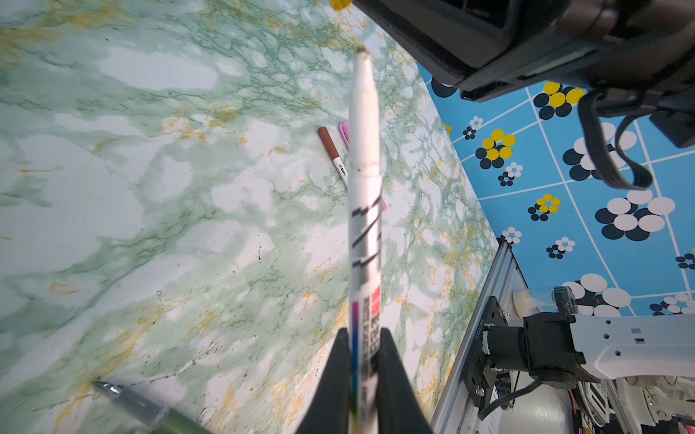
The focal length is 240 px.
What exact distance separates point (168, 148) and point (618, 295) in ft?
2.87

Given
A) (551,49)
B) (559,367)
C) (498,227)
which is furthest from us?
(498,227)

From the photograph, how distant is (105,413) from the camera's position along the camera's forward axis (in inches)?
5.68

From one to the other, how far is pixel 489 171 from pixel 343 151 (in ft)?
1.56

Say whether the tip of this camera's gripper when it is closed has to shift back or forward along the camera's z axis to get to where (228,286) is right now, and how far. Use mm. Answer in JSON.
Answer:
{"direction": "forward", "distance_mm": 109}

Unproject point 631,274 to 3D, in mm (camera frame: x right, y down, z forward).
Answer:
(596, 155, 539)

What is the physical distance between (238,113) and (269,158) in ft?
0.17

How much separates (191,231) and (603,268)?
0.80m

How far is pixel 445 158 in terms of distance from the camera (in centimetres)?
57.0

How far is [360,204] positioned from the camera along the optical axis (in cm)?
6.8

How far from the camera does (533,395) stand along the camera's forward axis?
50.6 cm

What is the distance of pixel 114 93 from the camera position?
18.9 centimetres

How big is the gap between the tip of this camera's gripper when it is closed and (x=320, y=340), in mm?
173

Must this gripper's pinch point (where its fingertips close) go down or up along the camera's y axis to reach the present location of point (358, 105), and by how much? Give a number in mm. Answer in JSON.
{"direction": "up", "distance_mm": 75}

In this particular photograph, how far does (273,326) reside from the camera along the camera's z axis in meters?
0.22

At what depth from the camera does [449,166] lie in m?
0.57

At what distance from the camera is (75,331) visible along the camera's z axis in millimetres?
145

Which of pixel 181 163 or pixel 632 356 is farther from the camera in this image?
pixel 632 356

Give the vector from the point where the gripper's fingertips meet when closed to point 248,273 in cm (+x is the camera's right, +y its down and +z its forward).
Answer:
(-10.0, 1.0, 12.1)

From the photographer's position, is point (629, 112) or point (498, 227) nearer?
point (629, 112)

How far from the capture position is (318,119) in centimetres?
32.8

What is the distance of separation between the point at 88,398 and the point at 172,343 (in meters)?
0.04

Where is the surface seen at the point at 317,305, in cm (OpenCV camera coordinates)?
(-4.6, 10.1, 25.0)

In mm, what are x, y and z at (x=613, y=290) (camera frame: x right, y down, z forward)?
(583, 197, 567)

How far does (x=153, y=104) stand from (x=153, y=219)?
0.307 ft

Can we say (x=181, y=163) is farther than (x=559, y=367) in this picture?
No

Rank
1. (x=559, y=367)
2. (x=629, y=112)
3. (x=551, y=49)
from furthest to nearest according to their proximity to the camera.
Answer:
(x=559, y=367) > (x=629, y=112) > (x=551, y=49)
